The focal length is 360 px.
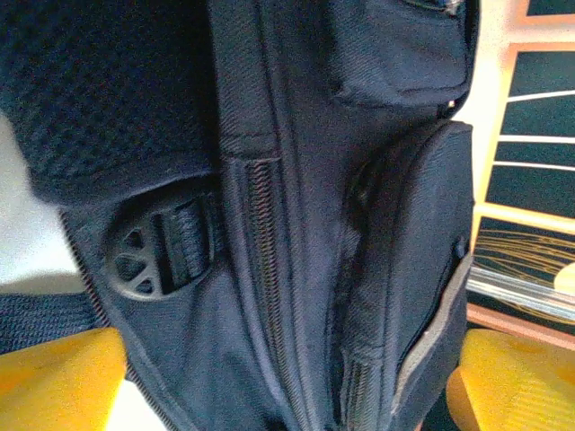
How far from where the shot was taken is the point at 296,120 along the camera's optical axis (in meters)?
0.10

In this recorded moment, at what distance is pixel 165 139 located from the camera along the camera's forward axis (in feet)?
0.32

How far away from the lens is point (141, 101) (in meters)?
0.09

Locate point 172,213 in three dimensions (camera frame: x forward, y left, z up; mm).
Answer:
(104, 33, 1)

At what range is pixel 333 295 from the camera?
13.2cm

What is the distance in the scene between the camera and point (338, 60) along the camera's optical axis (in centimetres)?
10.2

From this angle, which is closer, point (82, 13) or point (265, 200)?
point (82, 13)

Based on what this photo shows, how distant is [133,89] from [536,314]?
0.97m

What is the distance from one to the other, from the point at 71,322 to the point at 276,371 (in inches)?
3.20

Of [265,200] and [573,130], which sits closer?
[265,200]

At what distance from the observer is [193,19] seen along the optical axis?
0.10 m

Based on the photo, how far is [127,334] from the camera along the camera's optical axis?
4.28 inches

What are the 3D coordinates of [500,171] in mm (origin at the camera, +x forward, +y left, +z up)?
(595, -363, 79)

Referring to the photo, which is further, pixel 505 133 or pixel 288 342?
pixel 505 133

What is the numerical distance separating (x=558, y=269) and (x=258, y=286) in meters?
0.84

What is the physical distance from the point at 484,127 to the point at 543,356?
1.833 ft

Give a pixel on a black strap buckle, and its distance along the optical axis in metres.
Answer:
(147, 251), 0.101 metres

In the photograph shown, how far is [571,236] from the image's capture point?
0.64 meters
